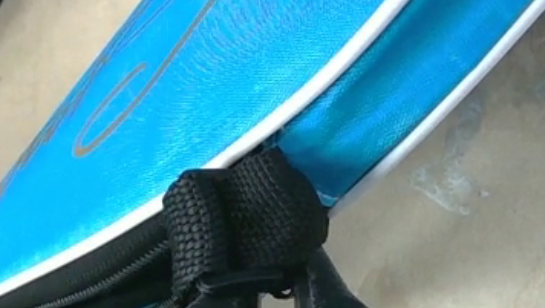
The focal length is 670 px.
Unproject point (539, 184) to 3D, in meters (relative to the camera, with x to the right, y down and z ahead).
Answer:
(0.109, 0.013, 0.268)

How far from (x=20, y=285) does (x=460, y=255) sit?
19.9cm

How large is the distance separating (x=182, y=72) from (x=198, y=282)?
57 millimetres

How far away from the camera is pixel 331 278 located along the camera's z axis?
11.4cm

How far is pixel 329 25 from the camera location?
0.122 meters

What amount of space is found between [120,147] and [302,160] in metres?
0.050

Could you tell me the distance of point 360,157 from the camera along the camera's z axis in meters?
0.123

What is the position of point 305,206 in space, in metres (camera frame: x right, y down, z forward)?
(0.006, 0.009, 0.116)

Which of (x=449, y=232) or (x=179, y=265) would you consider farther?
(x=449, y=232)

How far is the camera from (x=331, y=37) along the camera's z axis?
0.121 metres

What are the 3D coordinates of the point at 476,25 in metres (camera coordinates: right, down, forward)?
(0.036, -0.022, 0.116)

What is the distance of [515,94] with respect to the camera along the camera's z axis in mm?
273

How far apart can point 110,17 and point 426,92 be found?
34.1cm

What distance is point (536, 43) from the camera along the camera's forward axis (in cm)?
26.6

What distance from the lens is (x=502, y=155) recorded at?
0.277m

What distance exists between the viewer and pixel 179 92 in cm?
14.6

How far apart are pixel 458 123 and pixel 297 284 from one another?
0.197 m

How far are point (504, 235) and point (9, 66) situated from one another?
15.03 inches

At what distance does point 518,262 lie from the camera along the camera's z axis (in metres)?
0.275

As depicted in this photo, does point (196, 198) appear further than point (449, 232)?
No
